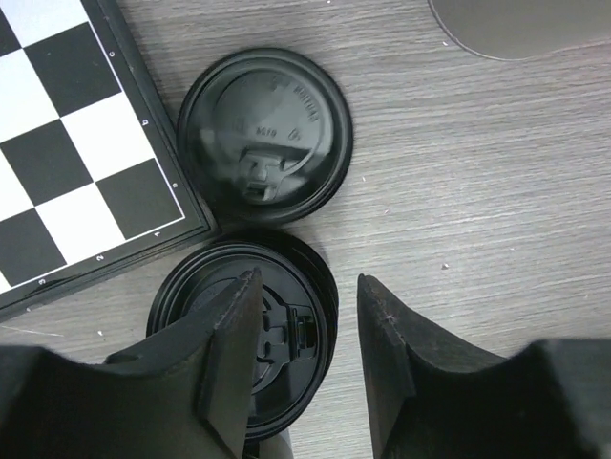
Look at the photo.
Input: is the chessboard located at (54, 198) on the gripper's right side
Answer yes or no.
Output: No.
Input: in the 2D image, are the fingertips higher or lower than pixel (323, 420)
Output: Higher.
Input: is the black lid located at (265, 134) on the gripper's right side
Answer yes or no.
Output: No.
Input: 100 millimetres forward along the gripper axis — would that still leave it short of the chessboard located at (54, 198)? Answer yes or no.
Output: No.
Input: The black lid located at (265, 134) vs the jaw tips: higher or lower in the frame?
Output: Higher.
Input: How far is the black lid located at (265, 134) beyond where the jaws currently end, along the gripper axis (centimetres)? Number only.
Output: 10.4
